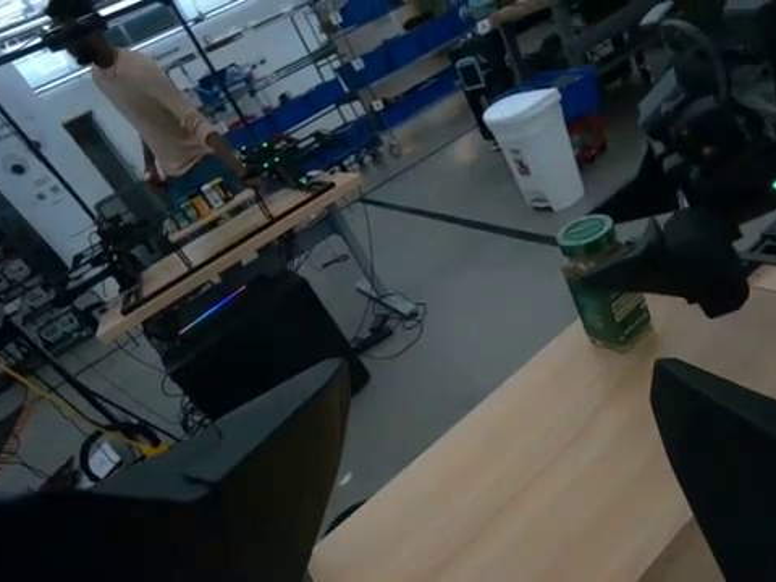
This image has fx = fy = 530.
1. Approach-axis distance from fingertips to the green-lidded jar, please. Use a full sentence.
Ignoring sideways offset, the green-lidded jar is ahead of the fingertips along the gripper's pointing direction by 0.288 m.
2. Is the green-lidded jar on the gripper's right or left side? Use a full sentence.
Relative to the gripper, the green-lidded jar is on the right.
